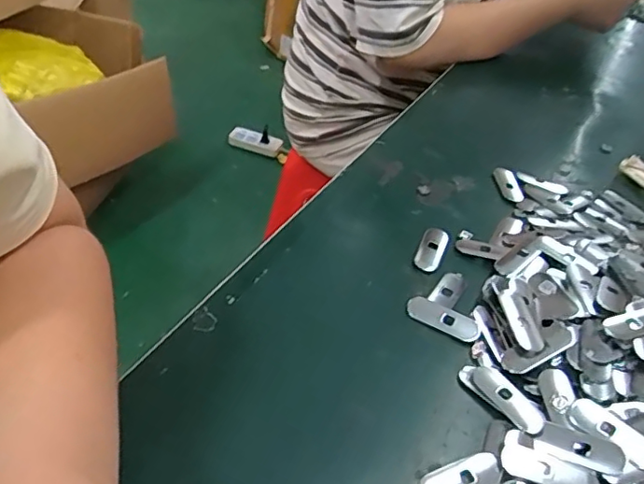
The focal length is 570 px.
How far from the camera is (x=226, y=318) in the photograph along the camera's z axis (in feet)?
1.222

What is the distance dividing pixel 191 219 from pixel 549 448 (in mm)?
1266

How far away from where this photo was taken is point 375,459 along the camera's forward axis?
0.314m

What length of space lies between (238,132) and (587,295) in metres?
1.439

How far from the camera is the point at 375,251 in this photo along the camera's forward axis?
0.434 m

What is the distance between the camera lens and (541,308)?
39.0 cm

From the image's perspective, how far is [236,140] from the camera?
5.576 feet

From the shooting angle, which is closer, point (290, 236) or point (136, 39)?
point (290, 236)

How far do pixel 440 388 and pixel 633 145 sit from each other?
1.358 feet

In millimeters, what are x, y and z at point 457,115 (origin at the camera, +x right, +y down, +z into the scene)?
(149, -139, 624)

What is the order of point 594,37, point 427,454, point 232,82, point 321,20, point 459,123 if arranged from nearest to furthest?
point 427,454
point 459,123
point 594,37
point 321,20
point 232,82

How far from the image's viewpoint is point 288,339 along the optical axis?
0.372m

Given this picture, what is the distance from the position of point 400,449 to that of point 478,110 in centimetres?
43.2

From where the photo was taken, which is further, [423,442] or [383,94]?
[383,94]

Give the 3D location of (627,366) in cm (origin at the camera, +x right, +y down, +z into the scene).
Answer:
(19.0, 7.8, 35.3)

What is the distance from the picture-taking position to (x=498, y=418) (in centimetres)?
33.5

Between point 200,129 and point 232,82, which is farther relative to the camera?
point 232,82

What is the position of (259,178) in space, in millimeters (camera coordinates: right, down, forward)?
(-171, -171, 1543)

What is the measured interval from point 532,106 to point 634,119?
0.119 meters

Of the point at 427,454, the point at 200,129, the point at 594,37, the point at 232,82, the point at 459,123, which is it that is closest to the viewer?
the point at 427,454

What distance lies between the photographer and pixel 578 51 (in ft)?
2.545

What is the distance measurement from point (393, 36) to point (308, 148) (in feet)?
0.968

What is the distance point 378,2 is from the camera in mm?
680
